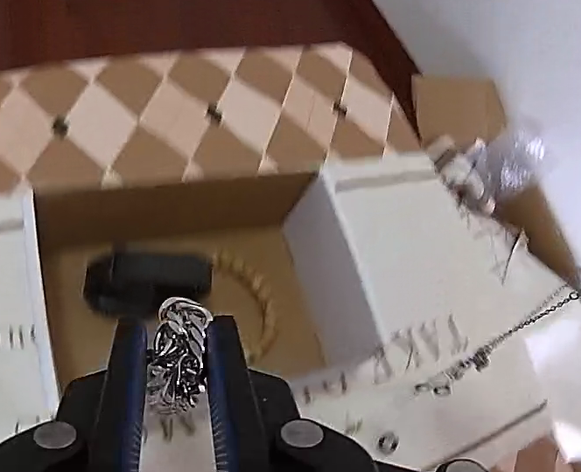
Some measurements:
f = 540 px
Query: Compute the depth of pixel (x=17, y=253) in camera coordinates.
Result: 304 millimeters.
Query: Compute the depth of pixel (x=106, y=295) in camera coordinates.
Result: 304 millimeters.
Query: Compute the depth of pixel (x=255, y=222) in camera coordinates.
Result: 369 millimeters.
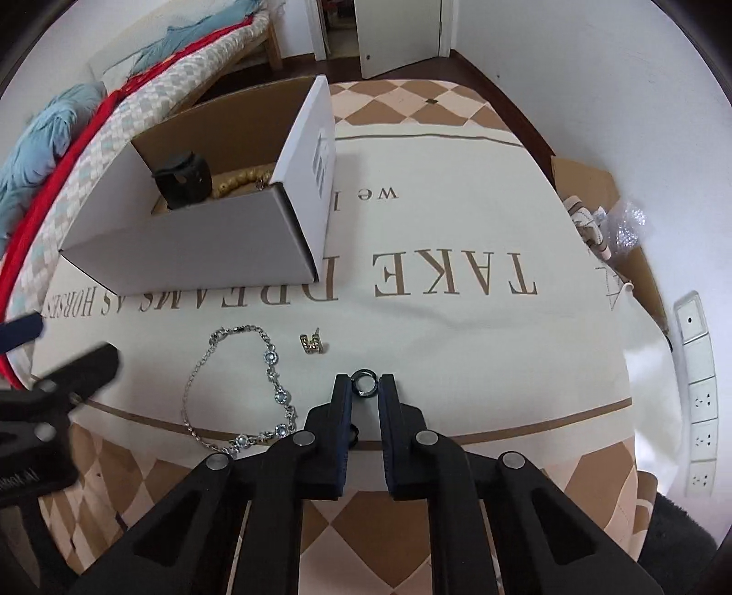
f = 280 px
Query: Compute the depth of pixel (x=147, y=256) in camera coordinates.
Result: 119 millimeters.
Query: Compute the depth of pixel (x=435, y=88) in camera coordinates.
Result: 246 millimeters.
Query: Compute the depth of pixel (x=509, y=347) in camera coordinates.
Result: 131 millimeters.
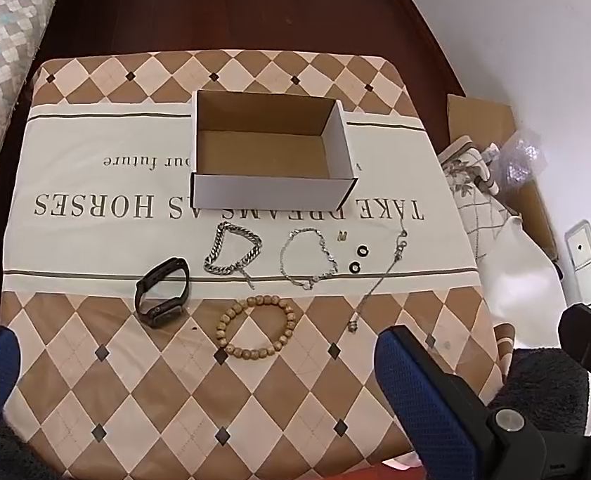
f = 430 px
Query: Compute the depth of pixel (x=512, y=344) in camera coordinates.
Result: 526 millimeters.
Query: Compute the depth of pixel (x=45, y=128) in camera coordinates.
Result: 480 millimeters.
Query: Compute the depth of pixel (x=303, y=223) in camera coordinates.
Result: 509 millimeters.
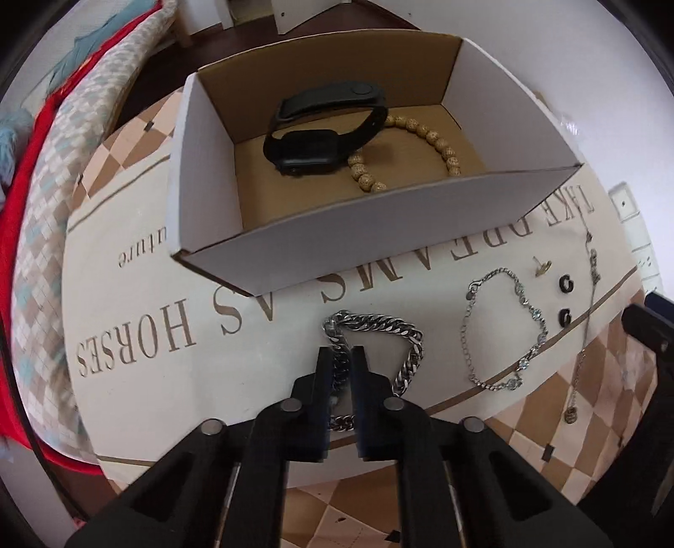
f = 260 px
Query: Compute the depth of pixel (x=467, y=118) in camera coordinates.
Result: 144 millimeters.
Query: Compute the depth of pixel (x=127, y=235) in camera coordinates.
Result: 148 millimeters.
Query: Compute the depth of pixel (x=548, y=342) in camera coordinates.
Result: 125 millimeters.
